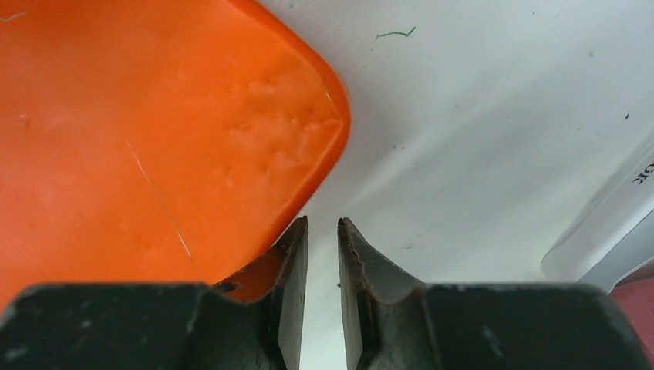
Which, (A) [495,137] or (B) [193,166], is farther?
(A) [495,137]

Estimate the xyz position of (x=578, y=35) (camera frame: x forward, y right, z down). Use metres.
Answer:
(0.140, 0.107, -0.064)

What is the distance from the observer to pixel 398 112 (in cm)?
15.7

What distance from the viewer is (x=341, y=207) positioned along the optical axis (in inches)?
6.88

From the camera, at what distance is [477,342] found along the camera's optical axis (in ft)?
0.10

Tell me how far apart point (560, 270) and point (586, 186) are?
0.04 meters

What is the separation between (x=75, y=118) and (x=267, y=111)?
0.07 metres

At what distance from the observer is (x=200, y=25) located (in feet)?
0.41

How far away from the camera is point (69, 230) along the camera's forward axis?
0.14 m

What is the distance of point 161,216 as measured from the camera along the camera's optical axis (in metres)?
0.14

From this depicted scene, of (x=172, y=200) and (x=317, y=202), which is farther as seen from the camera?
(x=317, y=202)

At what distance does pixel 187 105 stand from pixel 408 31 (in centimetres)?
9.8

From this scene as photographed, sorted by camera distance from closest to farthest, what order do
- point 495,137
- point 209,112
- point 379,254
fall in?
1. point 379,254
2. point 209,112
3. point 495,137

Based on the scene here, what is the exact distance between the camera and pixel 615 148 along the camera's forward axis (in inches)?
6.05

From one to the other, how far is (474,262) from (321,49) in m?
0.14

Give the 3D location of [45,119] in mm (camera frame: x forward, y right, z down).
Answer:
(127, -108, -26)

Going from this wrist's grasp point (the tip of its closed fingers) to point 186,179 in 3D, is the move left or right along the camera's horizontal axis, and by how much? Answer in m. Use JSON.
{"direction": "left", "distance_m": 0.056}

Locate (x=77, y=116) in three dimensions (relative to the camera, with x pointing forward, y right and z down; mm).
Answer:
(128, -96, -27)

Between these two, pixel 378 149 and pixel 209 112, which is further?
pixel 378 149

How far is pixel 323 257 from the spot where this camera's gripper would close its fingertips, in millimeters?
42

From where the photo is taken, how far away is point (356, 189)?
0.560ft

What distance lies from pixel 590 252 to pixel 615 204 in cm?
2.5

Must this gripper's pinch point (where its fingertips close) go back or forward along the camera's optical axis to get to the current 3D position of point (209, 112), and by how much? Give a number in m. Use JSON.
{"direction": "back", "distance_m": 0.019}

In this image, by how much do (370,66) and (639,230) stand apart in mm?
137

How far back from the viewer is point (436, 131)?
0.16 meters

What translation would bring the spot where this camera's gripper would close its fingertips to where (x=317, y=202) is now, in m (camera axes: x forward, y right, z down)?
(0.026, -0.003, -0.008)

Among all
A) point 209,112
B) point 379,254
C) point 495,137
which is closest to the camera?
point 379,254
